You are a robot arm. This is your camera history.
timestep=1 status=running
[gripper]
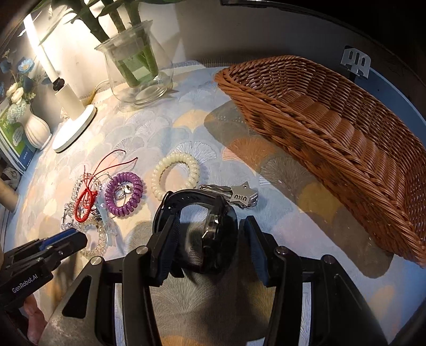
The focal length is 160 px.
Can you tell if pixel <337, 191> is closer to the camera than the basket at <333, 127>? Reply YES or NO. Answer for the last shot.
YES
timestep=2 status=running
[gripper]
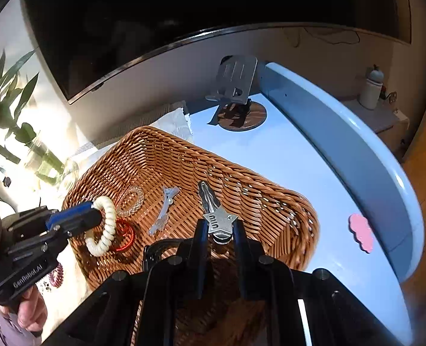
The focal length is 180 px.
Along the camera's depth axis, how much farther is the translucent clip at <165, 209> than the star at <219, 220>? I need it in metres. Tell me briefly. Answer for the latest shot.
Roughly 0.090 m.
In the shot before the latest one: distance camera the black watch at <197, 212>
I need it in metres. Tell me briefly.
Close to 0.144 m.
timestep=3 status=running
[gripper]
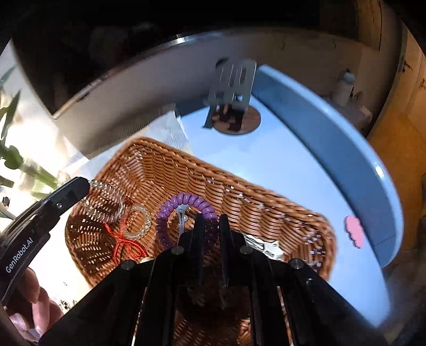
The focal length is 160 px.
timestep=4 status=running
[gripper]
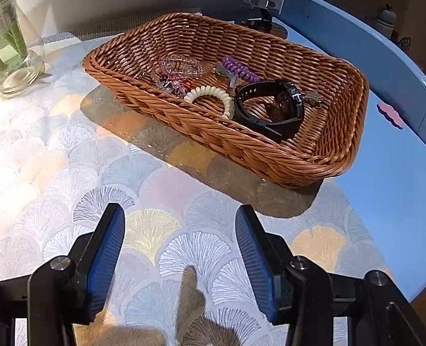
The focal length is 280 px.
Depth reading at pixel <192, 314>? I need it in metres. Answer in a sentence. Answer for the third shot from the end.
The depth is 0.137 m.
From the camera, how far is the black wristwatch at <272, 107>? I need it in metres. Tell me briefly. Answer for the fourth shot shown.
Around 0.297 m.
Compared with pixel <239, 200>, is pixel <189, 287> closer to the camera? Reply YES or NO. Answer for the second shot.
YES
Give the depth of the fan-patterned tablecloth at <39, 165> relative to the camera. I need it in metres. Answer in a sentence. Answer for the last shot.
I'd say 0.261 m.
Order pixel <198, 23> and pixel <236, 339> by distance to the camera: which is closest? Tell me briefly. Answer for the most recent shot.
Going with pixel <236, 339>.
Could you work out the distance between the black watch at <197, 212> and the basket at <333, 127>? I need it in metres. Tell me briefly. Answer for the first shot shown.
Best guess: 0.192 m.
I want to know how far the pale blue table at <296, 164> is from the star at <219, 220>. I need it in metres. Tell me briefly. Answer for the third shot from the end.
Estimated: 0.167 m.
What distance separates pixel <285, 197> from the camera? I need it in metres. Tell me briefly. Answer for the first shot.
0.140 m from the camera.
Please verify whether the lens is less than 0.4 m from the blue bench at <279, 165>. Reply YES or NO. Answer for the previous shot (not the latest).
YES
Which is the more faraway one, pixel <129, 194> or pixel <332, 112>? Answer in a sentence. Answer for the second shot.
Pixel <129, 194> sits farther back.
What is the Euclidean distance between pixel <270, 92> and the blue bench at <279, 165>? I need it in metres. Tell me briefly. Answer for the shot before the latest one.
About 0.148 m, straight-line.
